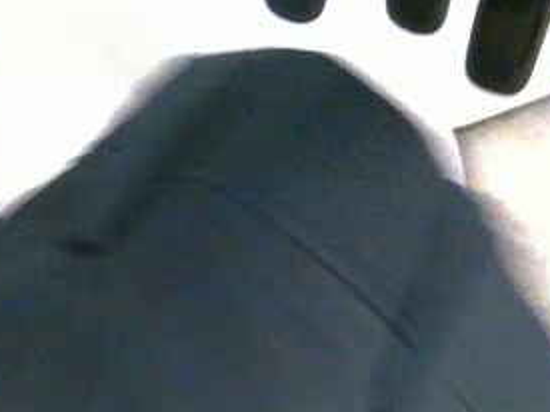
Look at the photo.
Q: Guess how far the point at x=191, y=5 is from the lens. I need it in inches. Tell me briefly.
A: That's 32.5in.
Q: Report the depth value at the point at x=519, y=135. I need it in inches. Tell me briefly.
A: Maybe 33.8in.
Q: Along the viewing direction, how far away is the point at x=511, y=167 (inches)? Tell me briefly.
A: 32.9in, roughly.
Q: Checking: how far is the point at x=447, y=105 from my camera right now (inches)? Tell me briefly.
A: Roughly 34.3in.
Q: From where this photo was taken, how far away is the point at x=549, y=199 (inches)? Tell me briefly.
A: 30.9in.
